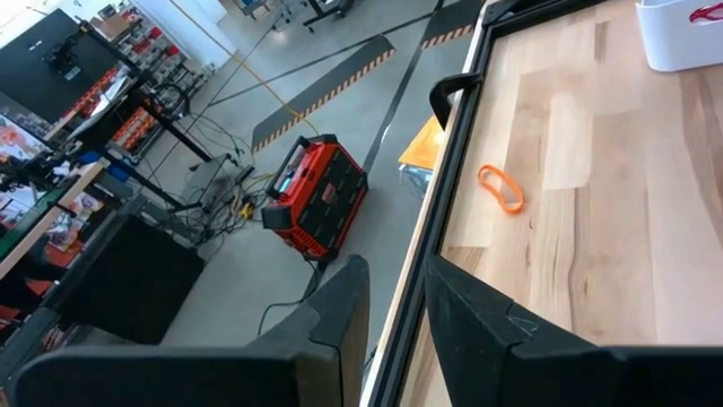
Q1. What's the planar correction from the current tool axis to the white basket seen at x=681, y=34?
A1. right 287 mm / up 91 mm

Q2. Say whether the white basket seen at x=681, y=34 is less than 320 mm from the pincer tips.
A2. no

